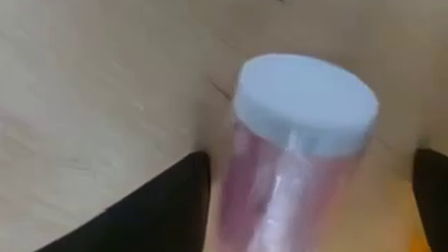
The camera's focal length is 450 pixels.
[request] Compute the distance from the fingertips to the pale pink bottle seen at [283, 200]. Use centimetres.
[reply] Around 1.2 cm.
